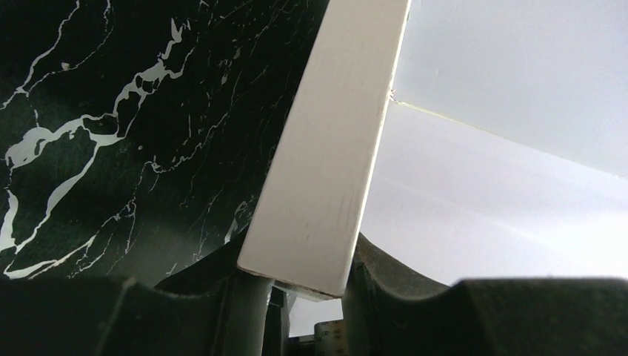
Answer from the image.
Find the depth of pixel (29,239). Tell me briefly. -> Maybe 15.1 cm.
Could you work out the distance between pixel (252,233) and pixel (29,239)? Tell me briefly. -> Straight line: 13.0 cm.
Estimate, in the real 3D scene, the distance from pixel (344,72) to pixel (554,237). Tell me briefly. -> Looks like 94.8 cm.
